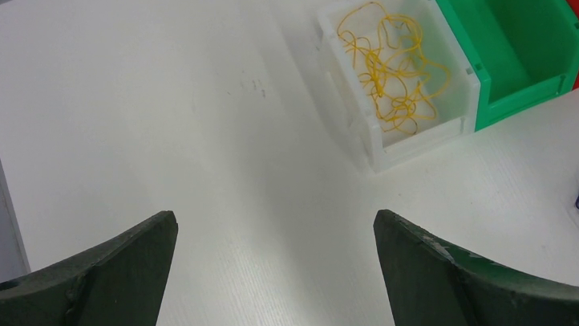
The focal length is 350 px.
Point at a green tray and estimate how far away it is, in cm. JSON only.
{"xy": [520, 32], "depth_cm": 41.0}
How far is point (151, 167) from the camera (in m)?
0.421
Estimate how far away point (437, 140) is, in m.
0.380
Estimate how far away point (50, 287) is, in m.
0.070
